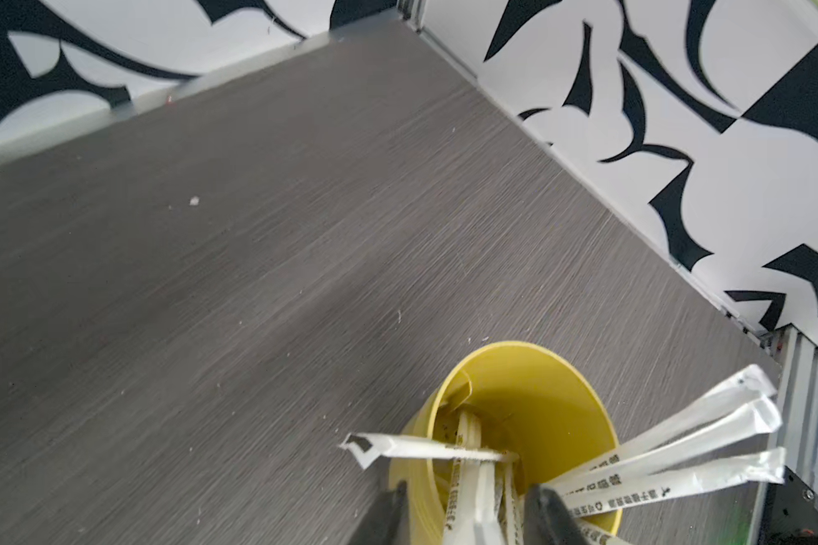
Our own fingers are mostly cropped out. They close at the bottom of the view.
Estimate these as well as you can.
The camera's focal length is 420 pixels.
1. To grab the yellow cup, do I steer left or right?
right
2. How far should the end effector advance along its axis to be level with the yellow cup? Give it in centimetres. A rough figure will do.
15
